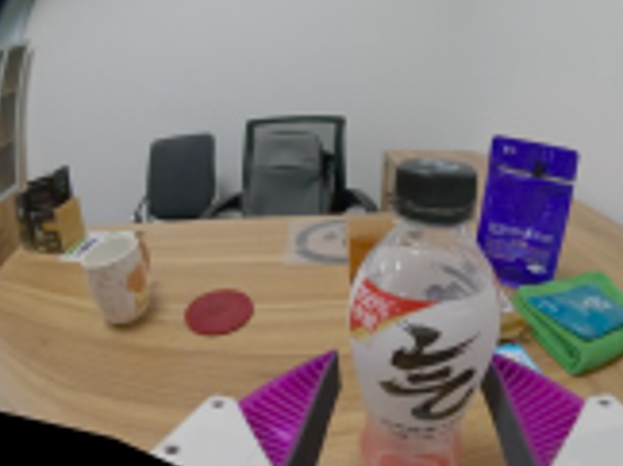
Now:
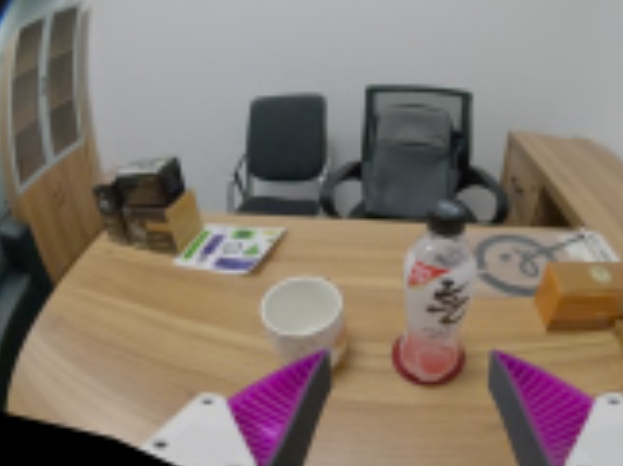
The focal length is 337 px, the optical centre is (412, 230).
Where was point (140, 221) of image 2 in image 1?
[40, 223]
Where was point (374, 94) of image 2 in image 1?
[254, 127]
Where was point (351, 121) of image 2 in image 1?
[241, 159]
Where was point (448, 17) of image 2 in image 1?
[327, 50]
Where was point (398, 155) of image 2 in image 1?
[271, 181]
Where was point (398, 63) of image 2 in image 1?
[281, 99]
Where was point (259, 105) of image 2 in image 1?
[157, 147]
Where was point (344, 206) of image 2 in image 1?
hidden
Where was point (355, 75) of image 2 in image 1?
[243, 114]
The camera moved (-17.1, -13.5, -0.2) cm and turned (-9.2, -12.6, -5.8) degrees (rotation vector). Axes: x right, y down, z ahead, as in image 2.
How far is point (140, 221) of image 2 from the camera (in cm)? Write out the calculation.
In image 1: (40, 223)
Lens distortion: too large to triangulate
Depth by eye ≈ 47.9 cm
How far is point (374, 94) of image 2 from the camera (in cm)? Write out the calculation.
In image 1: (254, 127)
Lens distortion: too large to triangulate
Depth by eye ≈ 123.9 cm
